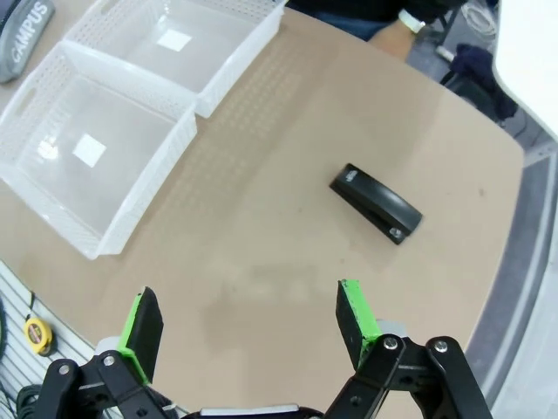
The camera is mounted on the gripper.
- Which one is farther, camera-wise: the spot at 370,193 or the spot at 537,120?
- The spot at 537,120
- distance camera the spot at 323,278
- 375 mm
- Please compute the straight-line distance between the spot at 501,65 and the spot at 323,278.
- 544 mm
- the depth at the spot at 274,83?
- 423 mm
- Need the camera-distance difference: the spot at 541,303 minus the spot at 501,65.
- 705 mm
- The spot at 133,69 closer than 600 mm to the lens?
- Yes
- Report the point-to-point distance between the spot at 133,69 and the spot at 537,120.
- 711 mm
